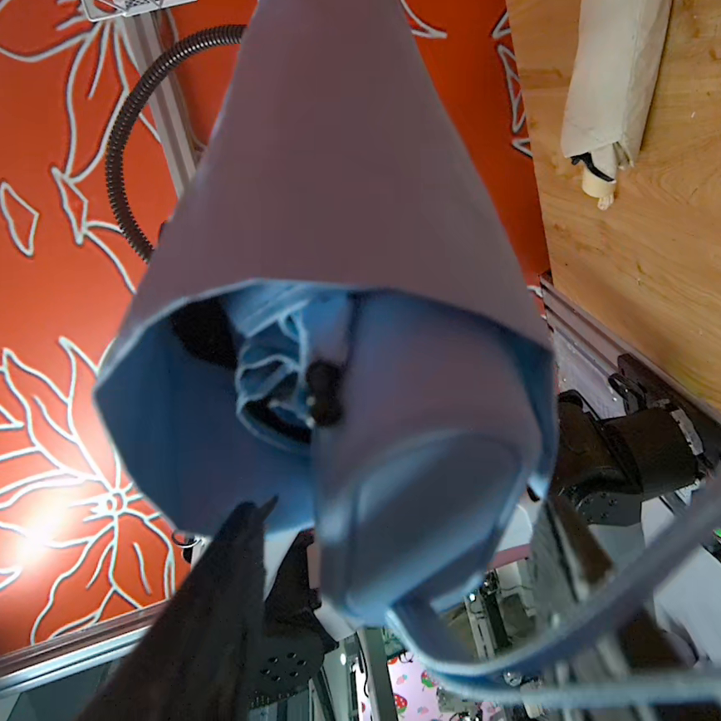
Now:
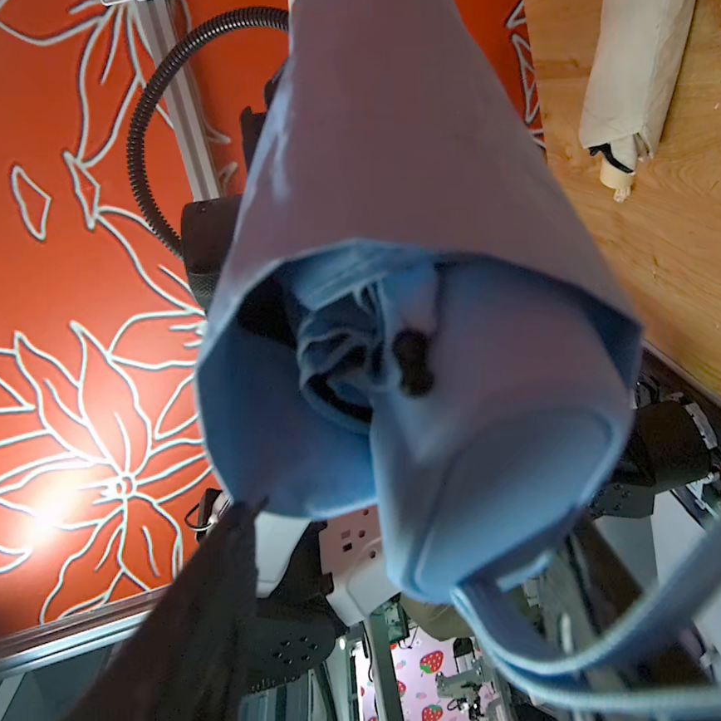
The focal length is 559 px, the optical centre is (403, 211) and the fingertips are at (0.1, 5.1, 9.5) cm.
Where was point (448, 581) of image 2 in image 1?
[382, 604]
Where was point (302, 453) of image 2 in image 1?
[247, 475]
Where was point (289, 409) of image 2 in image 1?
[232, 433]
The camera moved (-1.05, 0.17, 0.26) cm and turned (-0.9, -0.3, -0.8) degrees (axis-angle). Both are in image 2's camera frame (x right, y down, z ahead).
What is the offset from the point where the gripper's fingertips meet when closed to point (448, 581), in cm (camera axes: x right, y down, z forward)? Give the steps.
Same point in image 1: (382, 604)
Lens distortion: small
With the camera's turn undone = (382, 604) rotated by (0.9, 0.3, 0.8) degrees = (380, 591)
Shift in x = 380 - 448 = -68 px
Pixels from centre = 380 - 403 = -23 px
Depth = (focal length · move right - pixels from centre · move ahead) / shift = (559 · (-1.05) - (-23) · 0.26) / (-68) = (-586.95 - (-5.98)) / (-68) = -580.97 / (-68) = 8.5 cm
Right of the camera ≈ 0.7 cm
Down from the camera ≈ 5.3 cm
From the fingertips = (right, down, depth) - fingertips = (0.7, 5.3, 8.5) - (0.1, 5.1, 9.5) = (0.6, 0.2, -1.0) cm
Is that point where the fingertips would close? yes
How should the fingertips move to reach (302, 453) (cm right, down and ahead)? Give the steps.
Same point in image 1: (247, 475)
Lens distortion: small
With the camera's turn undone = (247, 475) rotated by (0.9, 0.3, 0.8) degrees = (248, 462)
Shift in x = 248 - 302 = -54 px
Pixels from centre = 248 - 403 = -155 px
Depth = (focal length · move right - pixels from centre · move ahead) / shift = (559 · (-1.05) - (-155) · 0.26) / (-54) = (-586.95 - (-40.3)) / (-54) = -546.65 / (-54) = 10.1 cm
Right of the camera ≈ -1.8 cm
Down from the camera ≈ 4.1 cm
From the fingertips = (right, down, depth) - fingertips = (-1.8, 4.1, 10.1) - (0.1, 5.1, 9.5) = (-1.9, -1.0, 0.6) cm
Is that point where the fingertips would close? maybe
